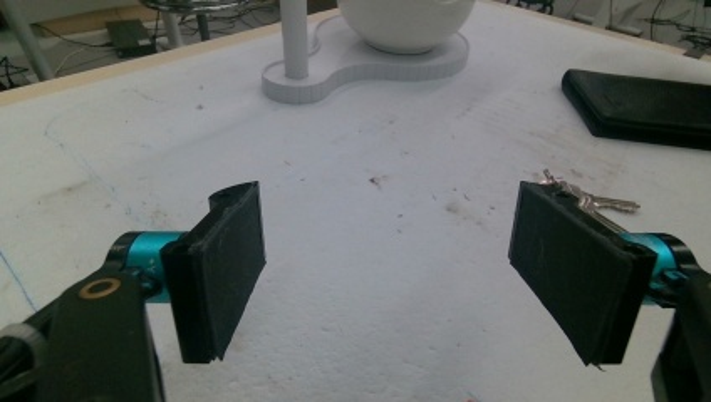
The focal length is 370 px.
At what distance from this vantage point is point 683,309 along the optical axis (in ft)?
0.21

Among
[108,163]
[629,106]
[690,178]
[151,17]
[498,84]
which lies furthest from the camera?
[151,17]

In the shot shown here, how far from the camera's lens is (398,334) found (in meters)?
0.16

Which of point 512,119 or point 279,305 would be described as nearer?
point 279,305

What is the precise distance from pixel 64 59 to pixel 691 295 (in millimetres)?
2338

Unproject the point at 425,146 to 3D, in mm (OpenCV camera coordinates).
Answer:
(50, -40, 266)

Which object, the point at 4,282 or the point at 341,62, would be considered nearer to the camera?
the point at 4,282

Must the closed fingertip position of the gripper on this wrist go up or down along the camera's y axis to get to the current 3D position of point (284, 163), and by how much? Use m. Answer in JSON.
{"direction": "up", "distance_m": 0.032}

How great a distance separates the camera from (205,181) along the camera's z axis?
0.722 ft

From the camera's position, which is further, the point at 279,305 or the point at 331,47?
the point at 331,47

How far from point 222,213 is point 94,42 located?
241.4 centimetres

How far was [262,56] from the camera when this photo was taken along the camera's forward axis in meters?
0.37

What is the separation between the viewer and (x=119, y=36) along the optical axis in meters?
1.86

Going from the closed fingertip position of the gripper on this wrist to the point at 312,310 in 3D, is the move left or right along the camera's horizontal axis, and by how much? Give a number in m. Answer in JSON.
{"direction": "left", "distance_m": 0.029}

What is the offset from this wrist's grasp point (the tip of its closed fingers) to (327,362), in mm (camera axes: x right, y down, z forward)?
(-21, 57, 32)

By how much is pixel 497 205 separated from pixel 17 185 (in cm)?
28.0

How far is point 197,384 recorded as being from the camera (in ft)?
0.45

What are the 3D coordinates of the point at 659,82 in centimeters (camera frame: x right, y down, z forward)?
(28.5, -11.1, 33.9)

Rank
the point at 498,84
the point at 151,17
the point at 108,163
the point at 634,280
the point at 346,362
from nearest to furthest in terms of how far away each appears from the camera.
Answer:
the point at 634,280
the point at 346,362
the point at 108,163
the point at 498,84
the point at 151,17

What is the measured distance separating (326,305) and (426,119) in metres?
0.19

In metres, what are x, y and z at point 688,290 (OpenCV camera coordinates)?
(0.060, 0.016, 0.065)

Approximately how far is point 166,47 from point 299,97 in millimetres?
1923

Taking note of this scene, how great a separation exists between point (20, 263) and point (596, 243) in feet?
0.74

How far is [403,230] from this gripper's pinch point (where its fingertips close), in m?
0.09

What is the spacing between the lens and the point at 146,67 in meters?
0.33

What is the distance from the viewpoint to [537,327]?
0.17 meters

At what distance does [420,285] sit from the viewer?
0.579 ft
